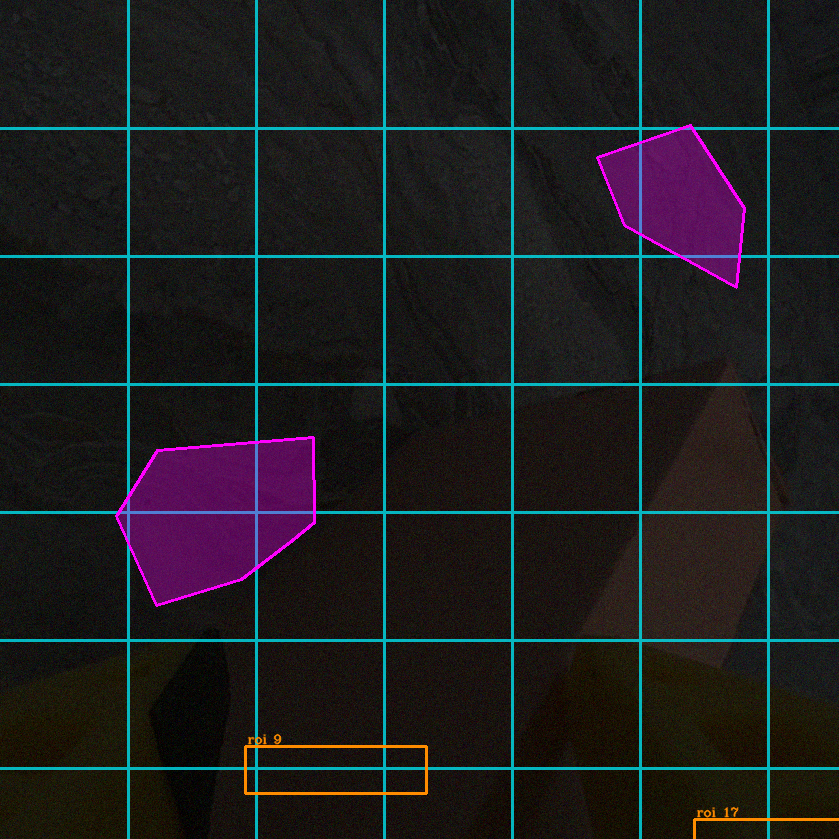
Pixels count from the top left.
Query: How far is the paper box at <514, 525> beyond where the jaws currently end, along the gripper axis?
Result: around 1.7 inches
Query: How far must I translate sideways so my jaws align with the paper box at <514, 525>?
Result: 0.9 inches right
